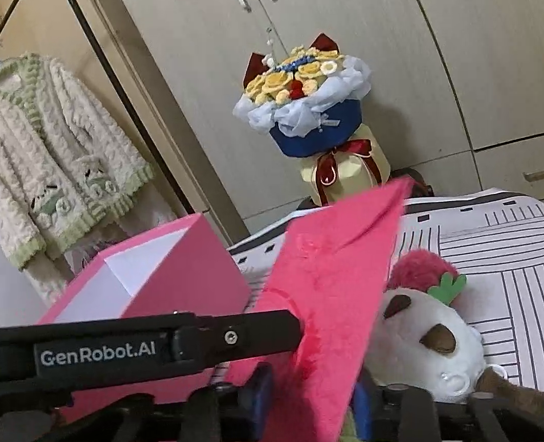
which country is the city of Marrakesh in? Morocco
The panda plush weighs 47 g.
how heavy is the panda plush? It weighs 47 g.
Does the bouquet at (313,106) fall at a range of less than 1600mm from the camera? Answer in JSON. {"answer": true}
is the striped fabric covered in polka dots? No, it has dark lines on white.
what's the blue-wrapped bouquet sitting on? a yellow bundle with a red ribbon
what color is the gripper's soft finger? pinkish red
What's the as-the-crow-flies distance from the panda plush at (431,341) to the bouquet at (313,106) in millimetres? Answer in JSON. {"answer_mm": 577}
